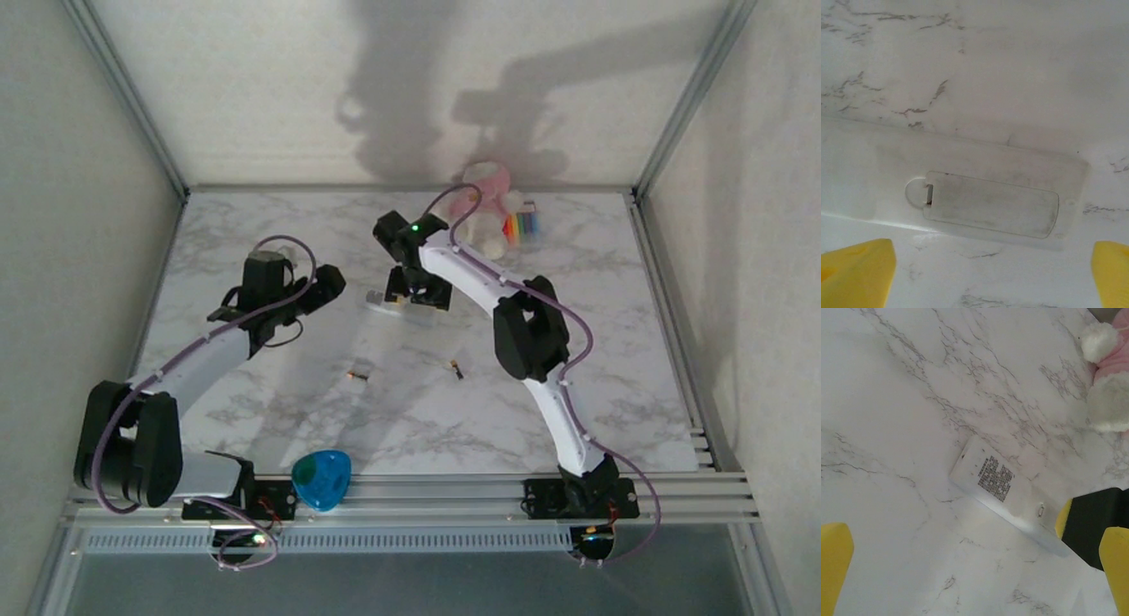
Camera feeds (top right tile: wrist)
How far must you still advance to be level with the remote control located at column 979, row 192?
1.1 inches
